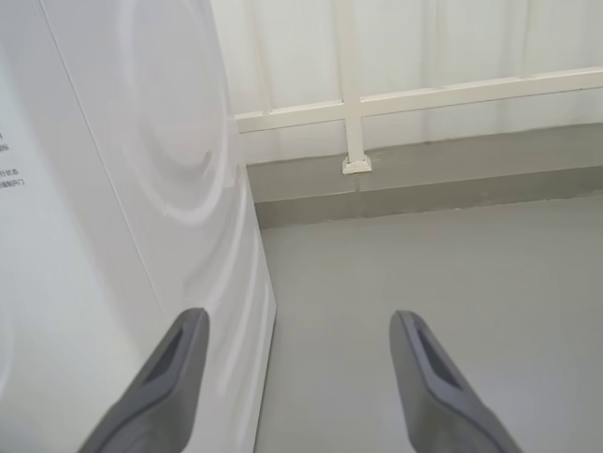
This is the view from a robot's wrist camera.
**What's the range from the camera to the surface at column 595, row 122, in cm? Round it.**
Close to 127 centimeters.

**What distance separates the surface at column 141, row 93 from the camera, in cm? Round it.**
About 38 centimeters from the camera.

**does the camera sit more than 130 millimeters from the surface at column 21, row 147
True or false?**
True.

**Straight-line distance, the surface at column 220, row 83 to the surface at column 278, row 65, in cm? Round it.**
Around 59 centimeters.

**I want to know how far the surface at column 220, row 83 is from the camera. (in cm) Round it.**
Maybe 64 centimeters.

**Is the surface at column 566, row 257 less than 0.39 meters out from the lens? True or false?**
False.

